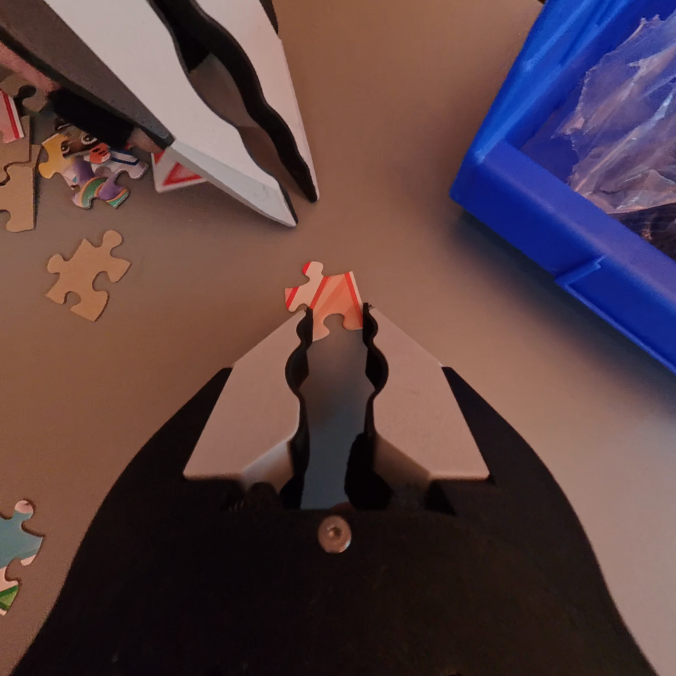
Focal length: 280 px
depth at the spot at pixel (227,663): 4 cm
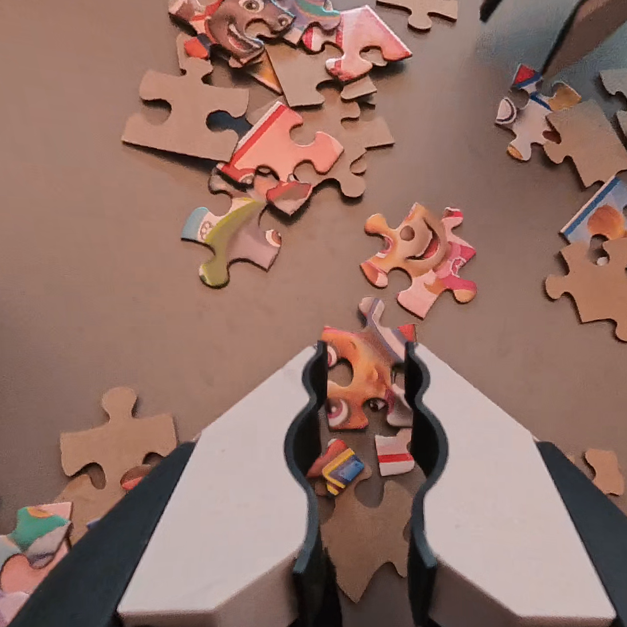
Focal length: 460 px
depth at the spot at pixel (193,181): 19 cm
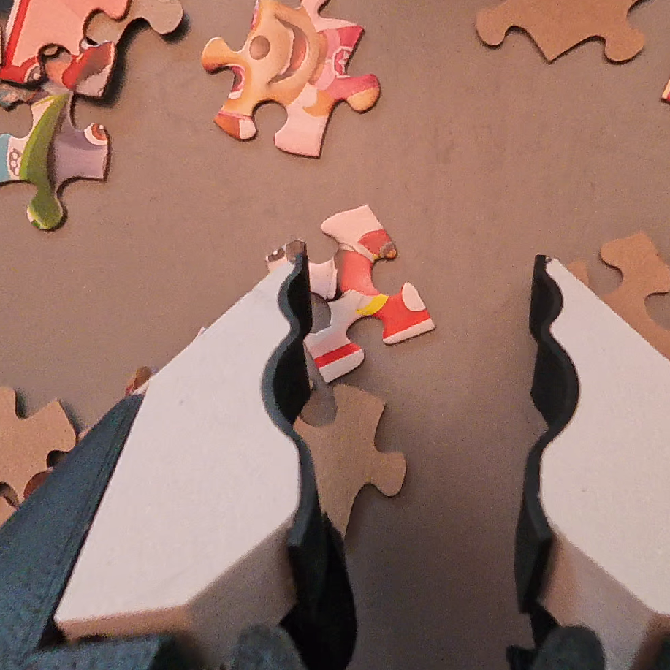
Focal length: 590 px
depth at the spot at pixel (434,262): 16 cm
